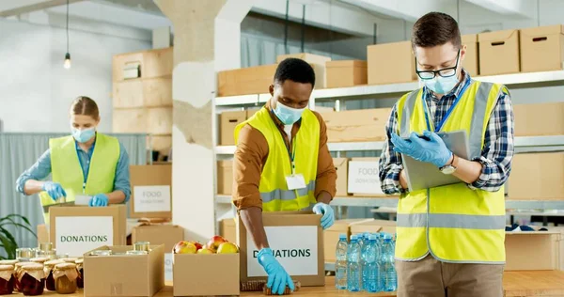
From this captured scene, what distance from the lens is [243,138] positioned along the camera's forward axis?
9.39 ft

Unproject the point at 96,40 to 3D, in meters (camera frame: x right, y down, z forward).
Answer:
(-2.64, -1.53, 10.23)

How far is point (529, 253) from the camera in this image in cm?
315

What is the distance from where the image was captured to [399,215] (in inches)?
90.5

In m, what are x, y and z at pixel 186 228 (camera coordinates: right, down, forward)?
(-0.79, 0.66, 5.94)

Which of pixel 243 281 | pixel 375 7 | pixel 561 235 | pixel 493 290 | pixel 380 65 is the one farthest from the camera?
pixel 375 7

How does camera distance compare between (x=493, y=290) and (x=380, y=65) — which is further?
(x=380, y=65)

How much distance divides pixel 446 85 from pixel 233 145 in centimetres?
363

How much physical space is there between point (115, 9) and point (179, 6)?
4077 mm

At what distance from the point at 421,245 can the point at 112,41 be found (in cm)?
890

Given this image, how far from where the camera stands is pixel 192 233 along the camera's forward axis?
5.91 meters

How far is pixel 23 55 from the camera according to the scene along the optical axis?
9500mm

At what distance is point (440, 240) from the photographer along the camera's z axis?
7.07 feet

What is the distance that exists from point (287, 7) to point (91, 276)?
22.8 feet

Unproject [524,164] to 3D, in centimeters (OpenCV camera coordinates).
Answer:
(150, 10, 445)

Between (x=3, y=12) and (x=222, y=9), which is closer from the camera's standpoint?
(x=222, y=9)

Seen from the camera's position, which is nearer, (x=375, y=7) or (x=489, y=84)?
(x=489, y=84)

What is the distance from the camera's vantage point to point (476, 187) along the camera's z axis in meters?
2.10

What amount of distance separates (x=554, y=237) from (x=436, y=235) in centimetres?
136

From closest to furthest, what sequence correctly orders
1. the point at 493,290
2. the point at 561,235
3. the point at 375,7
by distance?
1. the point at 493,290
2. the point at 561,235
3. the point at 375,7

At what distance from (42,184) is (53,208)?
82 centimetres

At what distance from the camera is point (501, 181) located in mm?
2100

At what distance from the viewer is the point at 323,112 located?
17.8 feet
